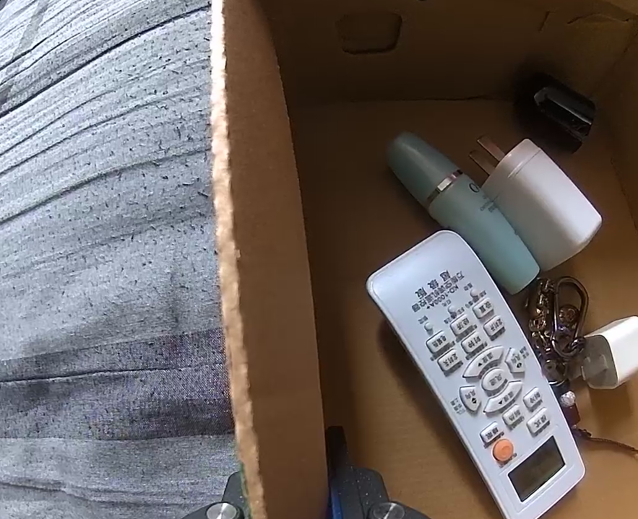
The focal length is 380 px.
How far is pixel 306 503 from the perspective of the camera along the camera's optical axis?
6.6 cm

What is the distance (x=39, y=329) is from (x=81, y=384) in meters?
0.050

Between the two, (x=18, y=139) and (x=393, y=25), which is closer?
(x=393, y=25)

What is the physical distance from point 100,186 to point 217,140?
7.22 inches

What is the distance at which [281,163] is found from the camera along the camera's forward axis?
0.314 ft

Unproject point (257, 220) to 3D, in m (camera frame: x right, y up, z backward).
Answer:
(-0.012, 0.008, -0.073)

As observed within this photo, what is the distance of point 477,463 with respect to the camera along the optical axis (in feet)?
0.426

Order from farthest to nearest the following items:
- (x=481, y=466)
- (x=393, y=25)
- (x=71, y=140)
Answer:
(x=71, y=140)
(x=393, y=25)
(x=481, y=466)

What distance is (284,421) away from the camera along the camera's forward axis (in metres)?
0.065

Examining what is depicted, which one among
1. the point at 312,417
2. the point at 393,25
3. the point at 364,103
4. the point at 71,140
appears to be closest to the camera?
the point at 312,417

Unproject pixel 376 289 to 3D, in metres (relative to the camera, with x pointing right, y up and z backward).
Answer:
(0.022, -0.011, -0.148)

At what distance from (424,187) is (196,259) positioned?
11.5cm

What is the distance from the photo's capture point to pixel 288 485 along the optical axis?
0.060m

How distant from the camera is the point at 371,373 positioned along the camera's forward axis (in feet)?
0.525

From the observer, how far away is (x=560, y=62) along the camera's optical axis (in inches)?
6.46

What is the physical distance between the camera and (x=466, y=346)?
139 mm

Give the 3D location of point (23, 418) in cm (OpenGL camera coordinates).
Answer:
(-18.8, -9.0, -17.2)

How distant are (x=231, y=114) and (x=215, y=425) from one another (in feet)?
0.466

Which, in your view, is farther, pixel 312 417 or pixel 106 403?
pixel 106 403

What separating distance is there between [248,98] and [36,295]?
0.666 ft

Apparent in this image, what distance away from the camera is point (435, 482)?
14.3 cm

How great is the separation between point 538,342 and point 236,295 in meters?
0.147

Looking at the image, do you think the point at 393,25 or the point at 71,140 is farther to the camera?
the point at 71,140
